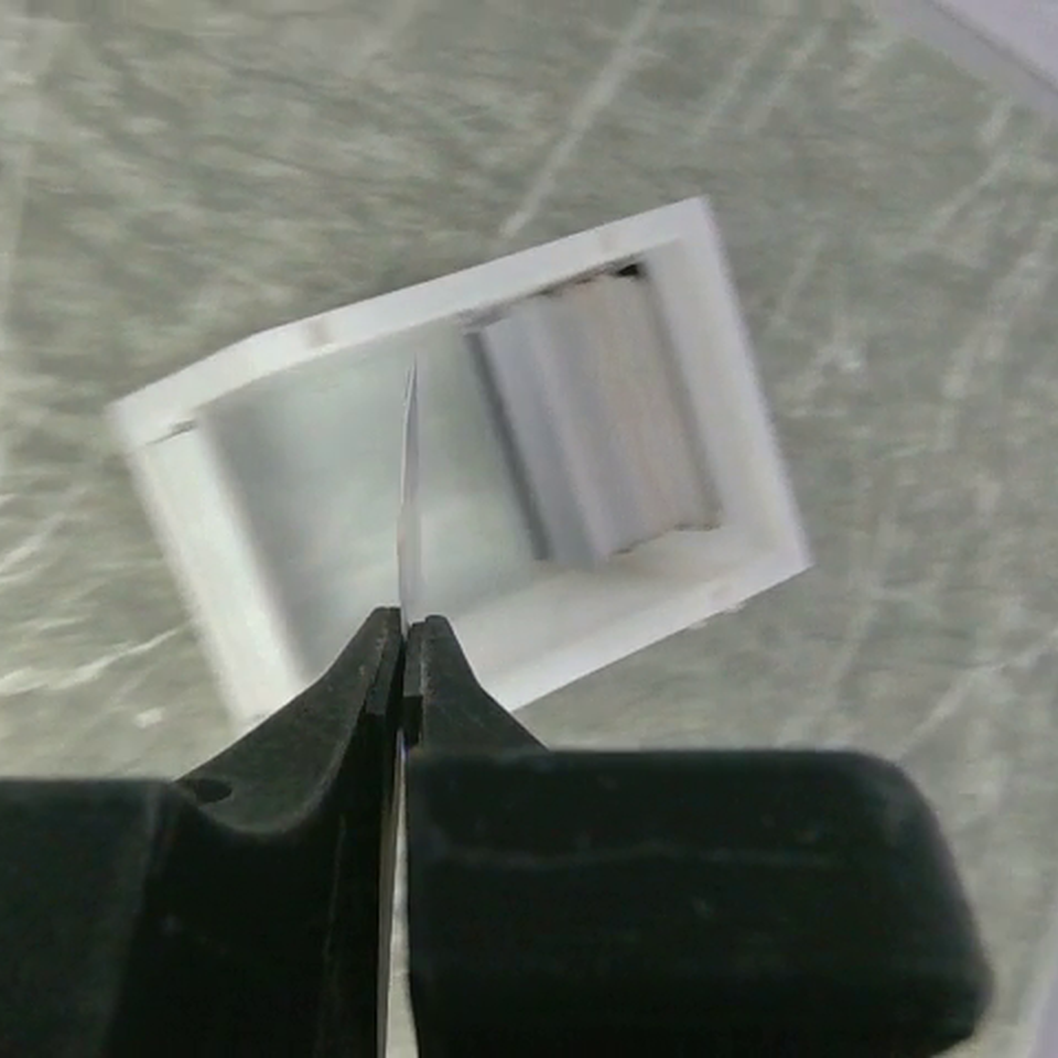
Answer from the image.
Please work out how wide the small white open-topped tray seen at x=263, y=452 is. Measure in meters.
0.119 meters
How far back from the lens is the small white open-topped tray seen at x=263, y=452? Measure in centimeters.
29.7 centimeters
